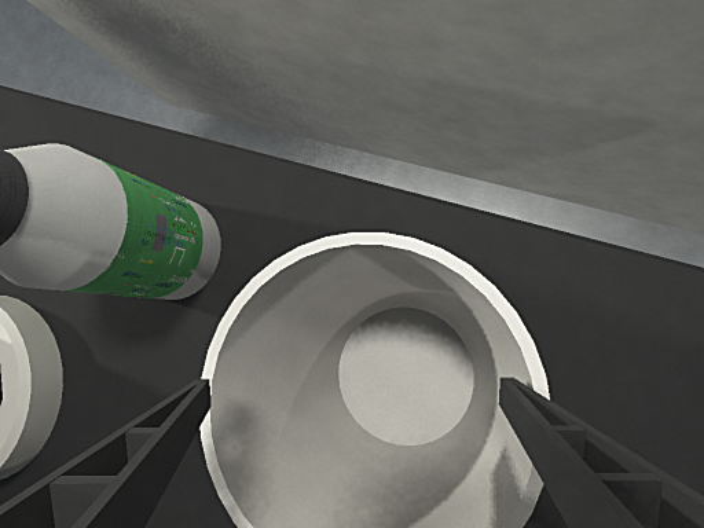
Is the bottle seen at (99, 228) nearer the camera than pixel (582, 249), or is it the reverse?

The bottle seen at (99, 228) is closer.

Give me the depth of the cup seen at (369, 392).

About 186 millimeters.

How much distance separates the camera from pixel (362, 488)?

Its depth is about 147 millimeters.

What distance is there between the bottle seen at (99, 228) and the cup seen at (369, 392)?

~111 millimeters

